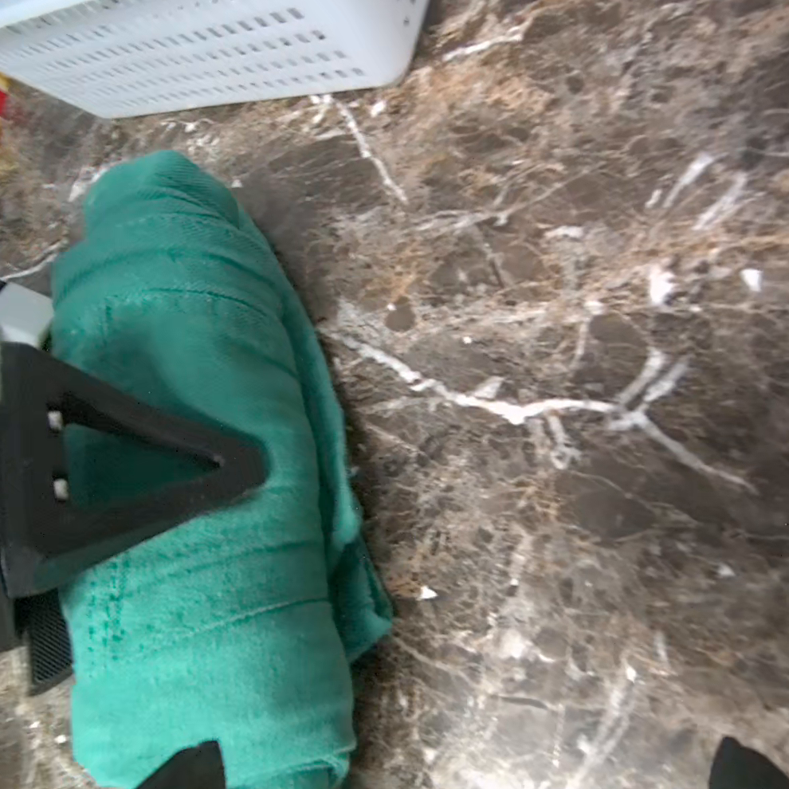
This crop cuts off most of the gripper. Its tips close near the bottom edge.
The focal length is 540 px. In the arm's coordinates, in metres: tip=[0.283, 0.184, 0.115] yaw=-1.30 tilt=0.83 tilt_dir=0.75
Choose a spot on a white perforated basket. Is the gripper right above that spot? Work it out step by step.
White perforated basket: pixel (129, 42)
Spot straight below the gripper: (595, 693)
Gap right in the image ≈ -0.213 m
Gap up in the image ≈ 0.295 m
Image right, in the arm's axes = (cos(yaw), sin(yaw)) = (cos(-1.30), sin(-1.30)) = (0.267, -0.964)
Image up, in the arm's axes = (-sin(yaw), cos(yaw)) = (0.964, 0.267)
Move = gap right × image right + gap up × image up = -0.213 × (0.267, -0.964) + 0.295 × (0.964, 0.267) = (0.228, 0.284) m
Goal = tip + move = (0.283, 0.184) + (0.228, 0.284) = (0.511, 0.468) m
Length of the move = √(0.228² + 0.284²) = 0.364 m
Lined up (within 0.02 m)? 0.364 ≥ 0.02, so no
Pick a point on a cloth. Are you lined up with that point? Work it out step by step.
Cloth: pixel (225, 623)
Spot straight below the gripper: (595, 693)
Gap right in the image ≈ -0.107 m
Gap up in the image ≈ 0.020 m
Image right, in the arm's axes = (cos(yaw), sin(yaw)) = (cos(-1.30), sin(-1.30)) = (0.267, -0.964)
Image up, in the arm's axes = (-sin(yaw), cos(yaw)) = (0.964, 0.267)
Move = gap right × image right + gap up × image up = -0.107 × (0.267, -0.964) + 0.020 × (0.964, 0.267) = (-0.009, 0.108) m
Goal = tip + move = (0.283, 0.184) + (-0.009, 0.108) = (0.274, 0.292) m
Length of the move = √((-0.009)² + 0.108²) = 0.108 m
Lined up (within 0.02 m)? 0.108 ≥ 0.02, so no
